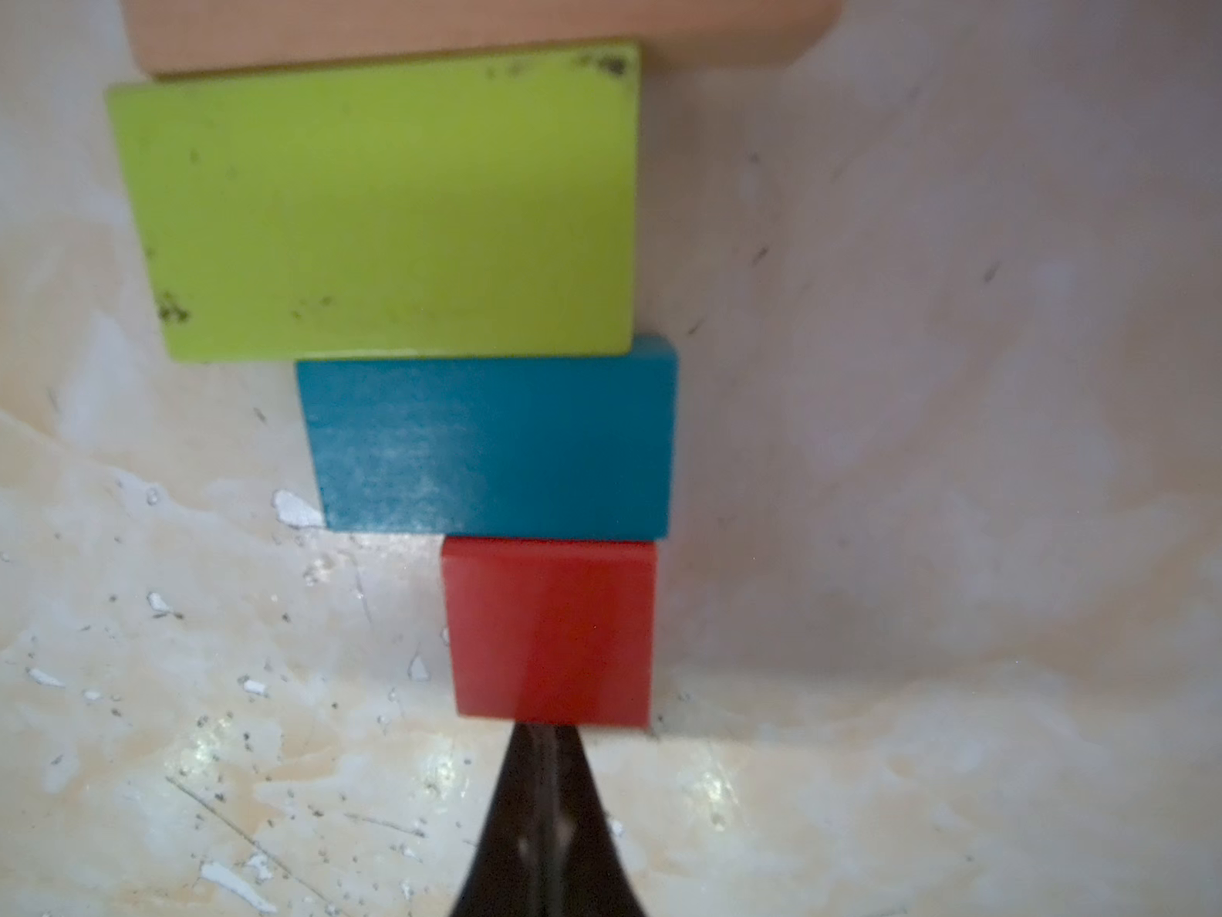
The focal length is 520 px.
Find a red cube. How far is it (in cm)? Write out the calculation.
Pixel: (551, 606)
Endpoints: (449, 628), (652, 635)
Apparent span = √((652 − 449)² + (635 − 628)²) = 203 px
Actual span ≈ 3.0 cm
Distance from the camera = focal length × actual span / apparent span = 520 × 3.0 / 203 = 7.7 cm
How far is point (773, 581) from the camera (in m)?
0.086
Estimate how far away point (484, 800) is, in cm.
11.1
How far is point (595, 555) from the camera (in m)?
0.071
